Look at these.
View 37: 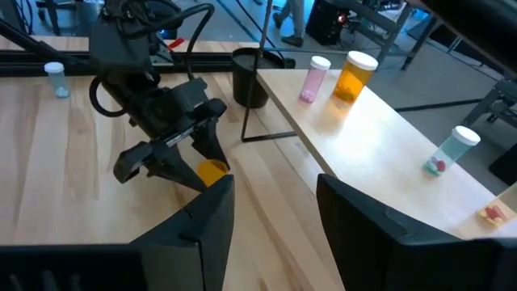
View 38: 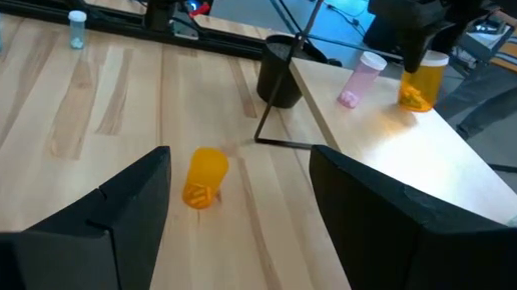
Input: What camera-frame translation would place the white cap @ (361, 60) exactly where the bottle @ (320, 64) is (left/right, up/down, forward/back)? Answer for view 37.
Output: 2.6 in left / 0.5 in down / 1.0 in back.
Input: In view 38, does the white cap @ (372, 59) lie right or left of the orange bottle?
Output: Right.
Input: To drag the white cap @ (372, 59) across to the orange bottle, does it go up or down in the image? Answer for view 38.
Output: Down.
